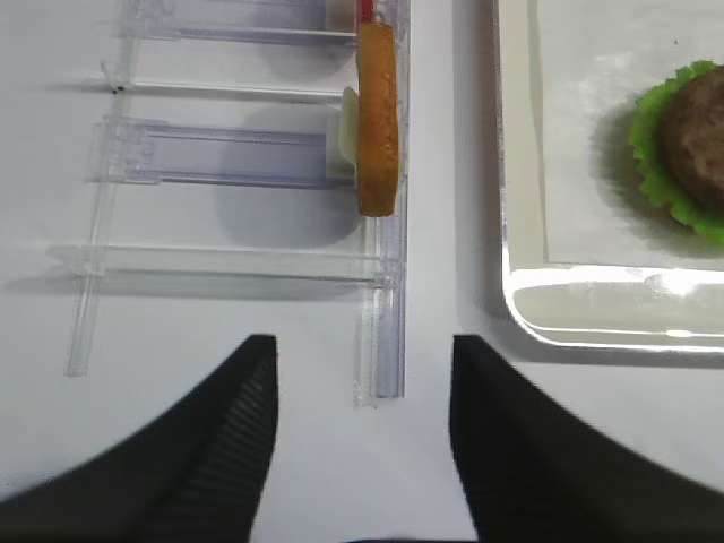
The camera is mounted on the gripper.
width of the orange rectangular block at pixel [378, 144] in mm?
17
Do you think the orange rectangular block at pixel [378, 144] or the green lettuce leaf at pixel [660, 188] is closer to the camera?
orange rectangular block
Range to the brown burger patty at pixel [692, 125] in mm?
307
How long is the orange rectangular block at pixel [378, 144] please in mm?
94
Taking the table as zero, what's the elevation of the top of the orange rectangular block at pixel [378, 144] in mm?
99
